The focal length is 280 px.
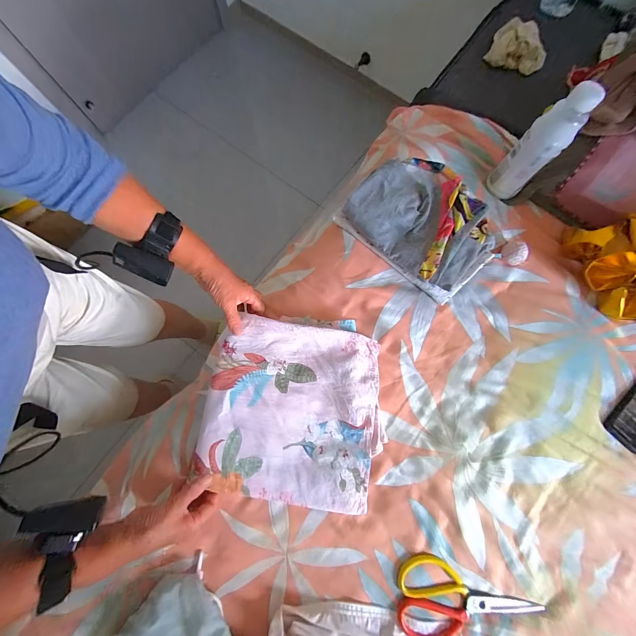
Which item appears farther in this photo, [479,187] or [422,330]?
[479,187]

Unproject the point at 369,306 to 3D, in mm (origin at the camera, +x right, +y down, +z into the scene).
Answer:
(94, -20, 506)

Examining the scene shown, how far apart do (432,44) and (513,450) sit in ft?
4.520

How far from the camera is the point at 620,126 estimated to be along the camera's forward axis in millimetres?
460

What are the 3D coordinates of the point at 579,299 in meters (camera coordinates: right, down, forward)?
(0.473, -0.033, 0.504)

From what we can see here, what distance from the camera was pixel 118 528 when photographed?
0.354 metres

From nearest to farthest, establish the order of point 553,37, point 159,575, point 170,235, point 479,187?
point 170,235 → point 159,575 → point 479,187 → point 553,37

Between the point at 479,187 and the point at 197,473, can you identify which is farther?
the point at 479,187

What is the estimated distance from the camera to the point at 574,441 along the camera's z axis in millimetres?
463

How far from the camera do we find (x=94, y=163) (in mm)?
306

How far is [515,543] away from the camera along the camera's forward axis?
17.47 inches

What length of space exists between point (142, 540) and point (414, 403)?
0.431m

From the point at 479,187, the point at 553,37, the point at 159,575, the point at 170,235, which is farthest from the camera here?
the point at 553,37

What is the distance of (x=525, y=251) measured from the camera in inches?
19.50

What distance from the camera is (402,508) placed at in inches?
17.87

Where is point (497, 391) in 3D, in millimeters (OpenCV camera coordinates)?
(308, 126, 480)

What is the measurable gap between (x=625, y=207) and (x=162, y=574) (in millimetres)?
948

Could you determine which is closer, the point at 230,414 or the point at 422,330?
the point at 230,414

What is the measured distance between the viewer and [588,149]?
48.4cm

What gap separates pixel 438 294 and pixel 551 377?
0.236 meters

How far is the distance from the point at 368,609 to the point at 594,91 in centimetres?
82.7

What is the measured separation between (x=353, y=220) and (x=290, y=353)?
0.261 meters

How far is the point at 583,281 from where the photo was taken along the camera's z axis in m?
0.501
